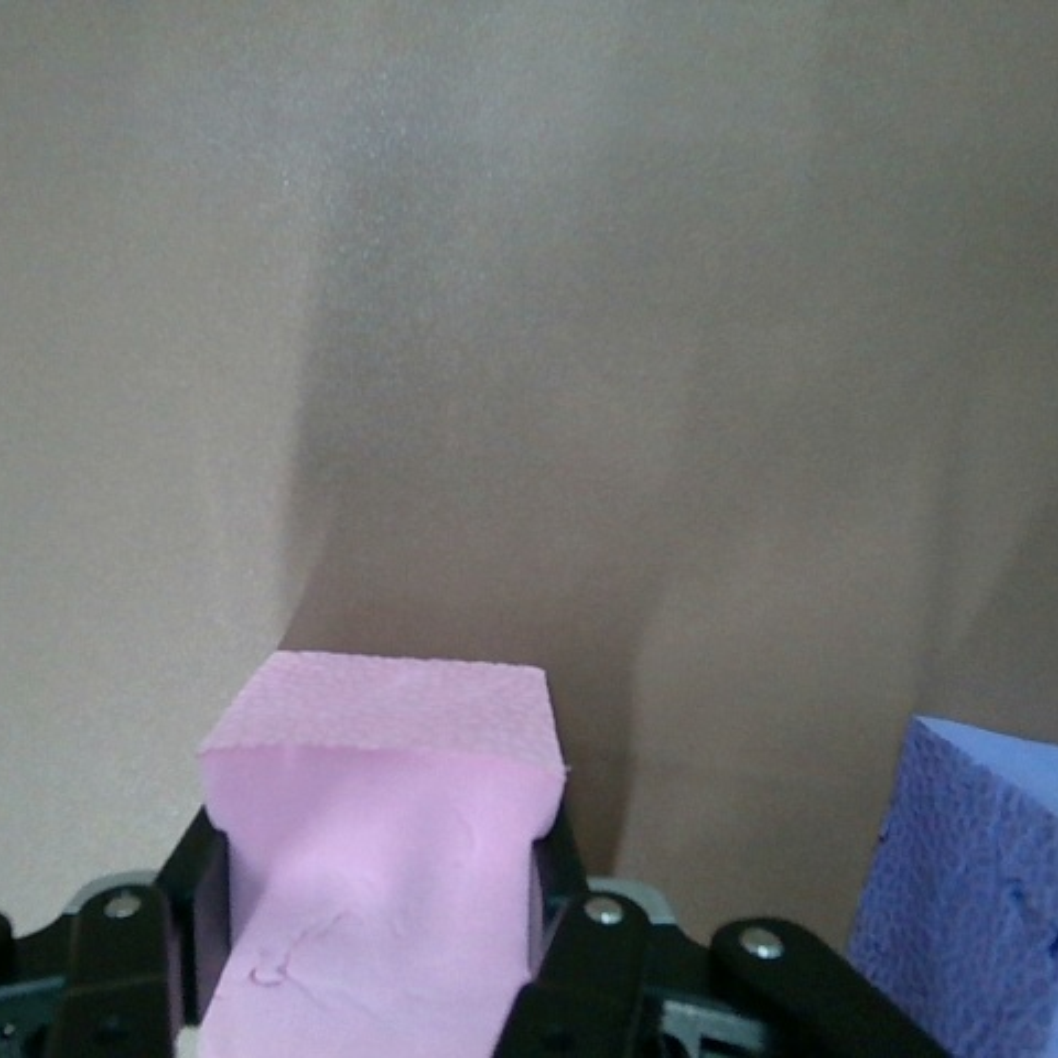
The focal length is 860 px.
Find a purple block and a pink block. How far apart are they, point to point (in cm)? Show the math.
Purple block: pixel (997, 913), depth ≈ 14.7 cm
Pink block: pixel (384, 792), depth ≈ 13.4 cm
Difference in the image plane ≈ 10.9 cm
Depth difference = 14.7 − 13.4 = 1.3 cm
Total distance = √(difference in the image plane² + depth difference²) = √(10.9² + 1.3²) = 11.0 cm
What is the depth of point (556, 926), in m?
0.11
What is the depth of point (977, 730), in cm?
18.2
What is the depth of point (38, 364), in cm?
18.5
